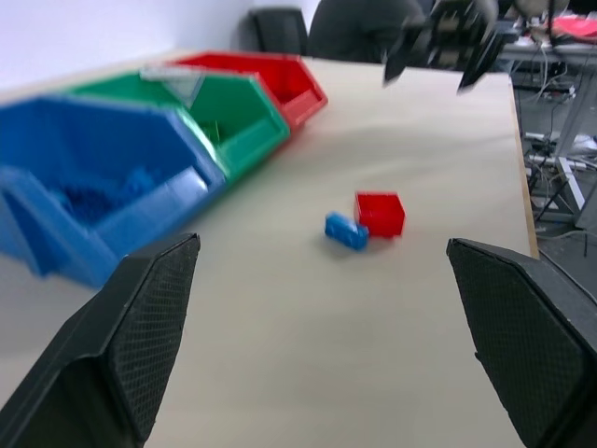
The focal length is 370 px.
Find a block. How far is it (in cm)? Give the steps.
Location: (378, 209)
Edges: (354, 214), (405, 214)
Span in the image = 405 - 354 = 51 px
Real span ≈ 3.4 cm
Distance from the camera = focal length × real span / span in the image = 370 × 3.4 / 51 = 24.7 cm
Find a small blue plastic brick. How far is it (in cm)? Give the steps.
Location: (342, 229)
Edges: (326, 221), (367, 241)
Span in the image = √((367 - 326)² + (241 - 221)²) = 46 px
Real span ≈ 3.1 cm
Distance from the camera = focal length × real span / span in the image = 370 × 3.1 / 46 = 24.9 cm
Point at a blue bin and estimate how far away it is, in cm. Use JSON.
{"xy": [100, 177], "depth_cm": 30.8}
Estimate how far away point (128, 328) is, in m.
0.061
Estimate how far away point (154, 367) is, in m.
0.070
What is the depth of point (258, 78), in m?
0.358
